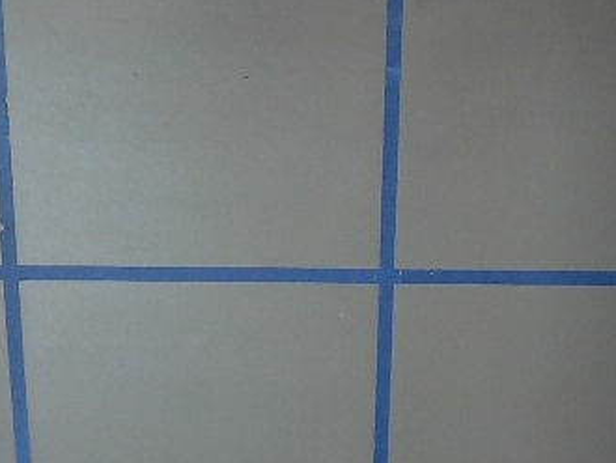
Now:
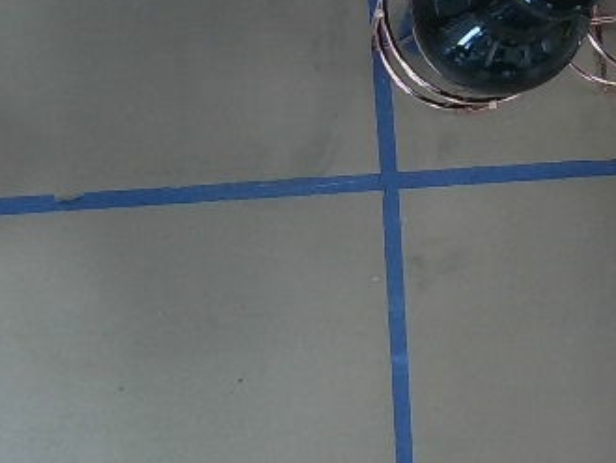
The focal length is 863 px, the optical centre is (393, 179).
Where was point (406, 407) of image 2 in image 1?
[395, 115]
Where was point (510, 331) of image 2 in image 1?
[497, 53]
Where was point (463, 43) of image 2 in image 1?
out of view
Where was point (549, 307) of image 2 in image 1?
[536, 34]
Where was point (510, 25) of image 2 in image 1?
out of view
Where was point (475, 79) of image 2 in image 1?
out of view
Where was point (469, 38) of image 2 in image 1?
out of view
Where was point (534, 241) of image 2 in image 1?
out of view
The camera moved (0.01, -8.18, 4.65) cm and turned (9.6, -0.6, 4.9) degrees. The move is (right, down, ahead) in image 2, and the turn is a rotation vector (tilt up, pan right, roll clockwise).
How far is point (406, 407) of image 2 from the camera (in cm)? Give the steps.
In image 1: (395, 115)
Lens distortion: small
Without the rotation = (395, 115) rotated by (-9.6, 0.6, -4.9) degrees = (405, 259)
Disparity in y = 259 − 407 = -148 px
Pixels from centre = 259 − 179 = 80 px
Depth = (focal length × move down − pixels from centre × move ahead) ÷ disparity = (863 × (-8.18) − 80 × 4.65) ÷ (-148) = (-7059.34 − 372) ÷ (-148) = -7431.34 ÷ (-148) = 50.2 cm
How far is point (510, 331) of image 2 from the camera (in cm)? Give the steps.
In image 1: (497, 53)
Lens distortion: small
Without the rotation = (497, 53) rotated by (-9.6, 0.6, -4.9) degrees = (500, 190)
Disparity in y = 190 − 331 = -141 px
Pixels from centre = 190 − 179 = 11 px
Depth = (focal length × move down − pixels from centre × move ahead) ÷ disparity = (863 × (-8.18) − 11 × 4.65) ÷ (-141) = (-7059.34 − 51.15) ÷ (-141) = -7110.49 ÷ (-141) = 50.4 cm
